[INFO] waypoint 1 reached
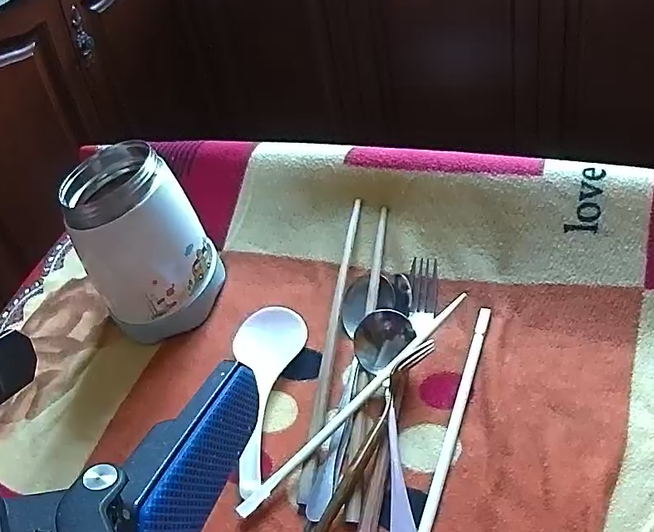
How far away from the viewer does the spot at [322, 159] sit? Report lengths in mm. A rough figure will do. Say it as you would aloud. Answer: Four hundred thirty-one millimetres.
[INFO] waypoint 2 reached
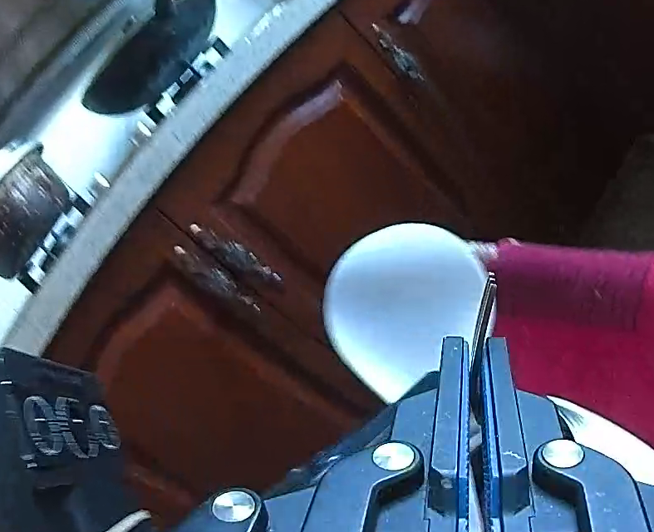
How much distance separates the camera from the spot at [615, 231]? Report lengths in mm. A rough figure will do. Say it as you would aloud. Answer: Nine hundred fifty-three millimetres.
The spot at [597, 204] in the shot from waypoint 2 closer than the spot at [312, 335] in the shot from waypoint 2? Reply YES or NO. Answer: NO.
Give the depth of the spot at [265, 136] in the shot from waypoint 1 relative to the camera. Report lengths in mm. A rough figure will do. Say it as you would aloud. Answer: One thousand three hundred seventy-eight millimetres.
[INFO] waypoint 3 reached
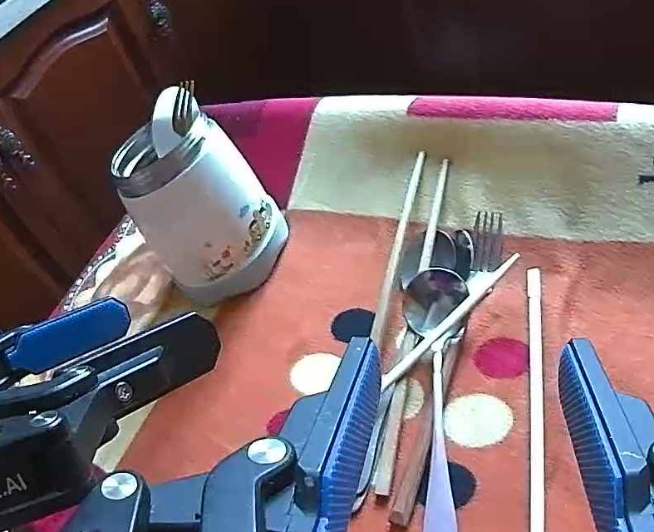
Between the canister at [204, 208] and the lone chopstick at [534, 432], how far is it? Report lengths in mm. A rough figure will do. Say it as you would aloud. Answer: Two hundred fifty-six millimetres.
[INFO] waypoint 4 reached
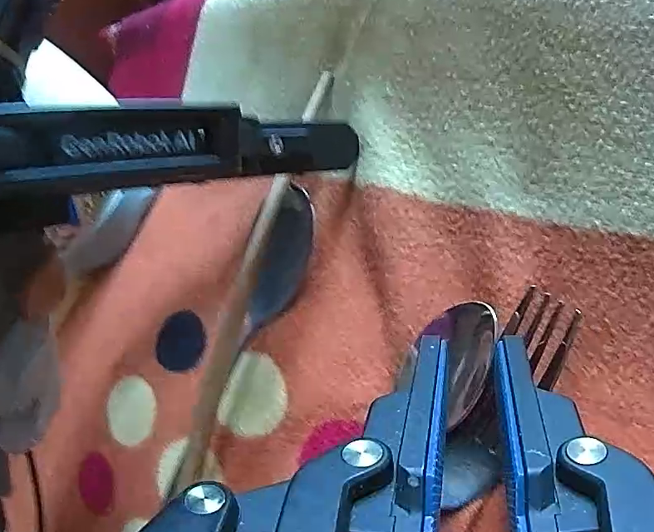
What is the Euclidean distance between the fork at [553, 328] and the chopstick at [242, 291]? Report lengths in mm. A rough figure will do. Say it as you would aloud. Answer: One hundred twenty millimetres.
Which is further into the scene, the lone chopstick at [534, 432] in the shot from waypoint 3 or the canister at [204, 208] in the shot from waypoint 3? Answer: The canister.
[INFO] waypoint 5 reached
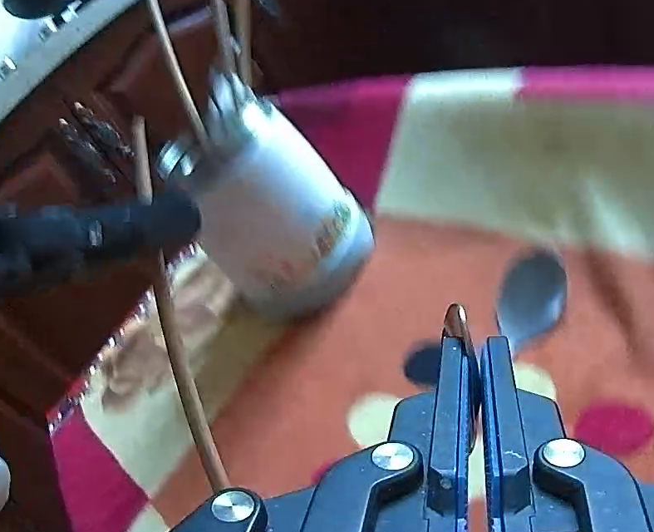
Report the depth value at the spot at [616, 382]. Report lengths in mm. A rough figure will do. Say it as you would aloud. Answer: One hundred ninety-six millimetres.
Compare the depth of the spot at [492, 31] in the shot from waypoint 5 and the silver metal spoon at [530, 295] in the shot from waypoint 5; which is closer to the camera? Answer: The silver metal spoon at [530, 295] in the shot from waypoint 5.
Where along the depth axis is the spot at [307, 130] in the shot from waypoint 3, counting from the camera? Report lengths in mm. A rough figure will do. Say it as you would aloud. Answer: Four hundred forty-four millimetres.
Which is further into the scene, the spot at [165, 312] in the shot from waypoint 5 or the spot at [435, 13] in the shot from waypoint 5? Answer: The spot at [435, 13] in the shot from waypoint 5.
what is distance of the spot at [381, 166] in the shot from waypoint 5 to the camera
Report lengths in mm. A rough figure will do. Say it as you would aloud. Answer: Three hundred seventy-eight millimetres.
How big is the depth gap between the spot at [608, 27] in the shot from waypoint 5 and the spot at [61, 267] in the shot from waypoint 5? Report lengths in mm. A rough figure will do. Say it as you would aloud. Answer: Six hundred seventy millimetres.
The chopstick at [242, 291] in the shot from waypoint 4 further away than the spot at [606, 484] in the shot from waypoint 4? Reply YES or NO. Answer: YES.
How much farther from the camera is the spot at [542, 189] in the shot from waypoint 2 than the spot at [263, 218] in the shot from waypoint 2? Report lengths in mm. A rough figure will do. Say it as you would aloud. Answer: One hundred eighty-six millimetres.
